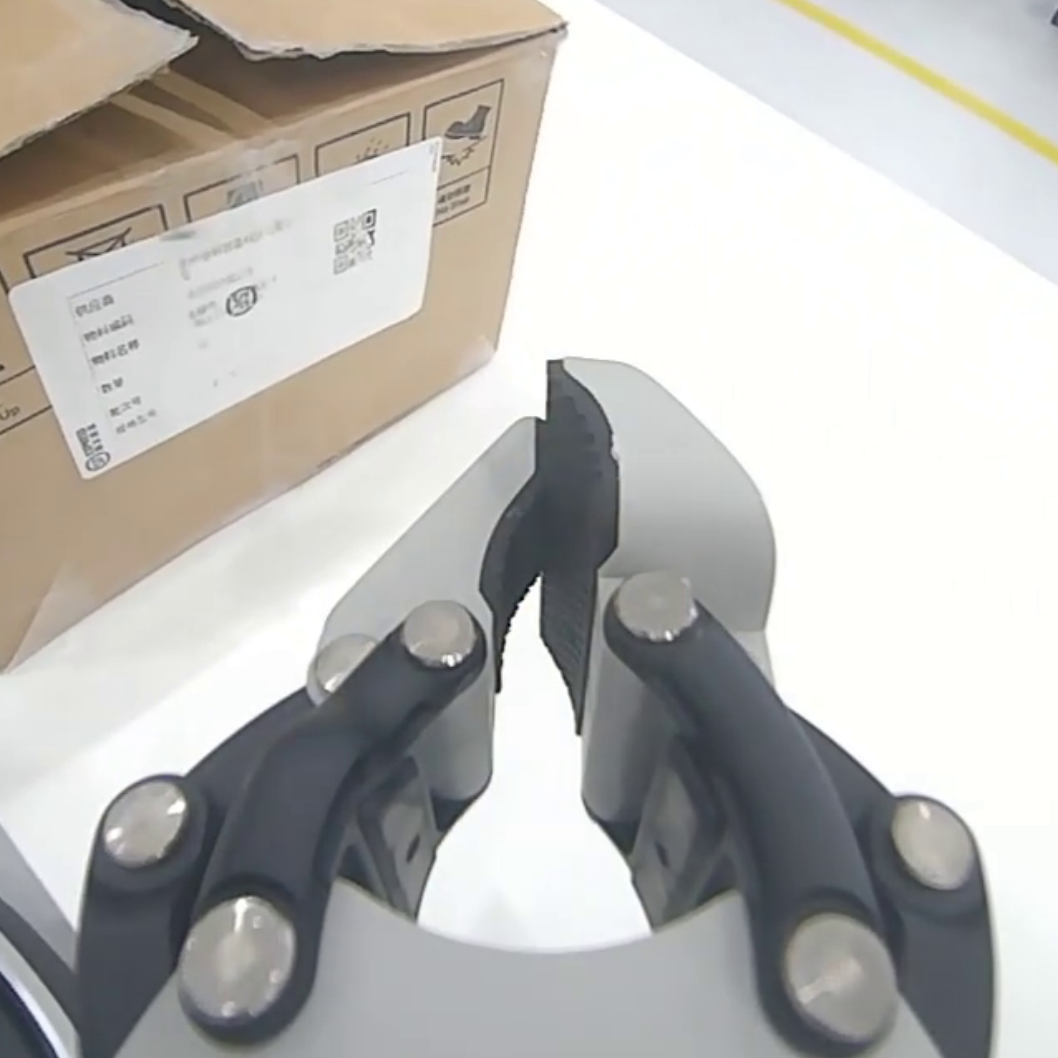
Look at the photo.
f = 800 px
End to end, the white label @ (146, 342) spans about 4.9 inches.
The depth of the white label @ (146, 342) is 8.5 inches.
